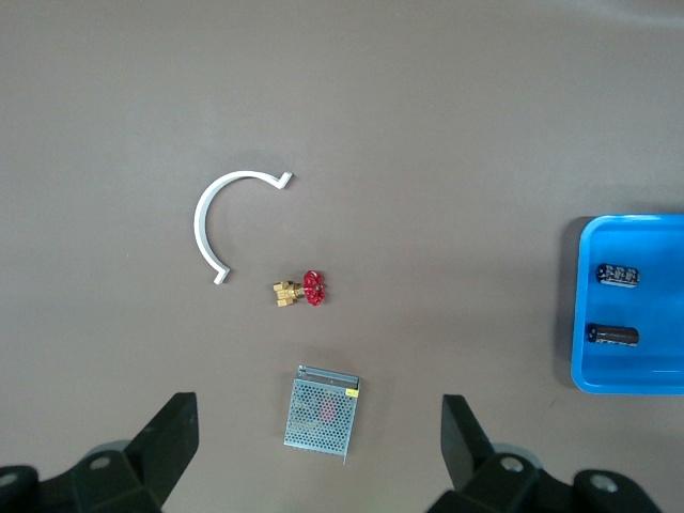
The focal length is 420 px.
[request] Would the tool's pointing direction hit within 1.7 centimeters of the red valve handle?
[reply] No.
[request] If the hand keeps moving straight where it points, how far until the fingertips are level with the red valve handle (cm)? Reply in plain English.
[reply] Roughly 43.8 centimeters ahead of the tips.
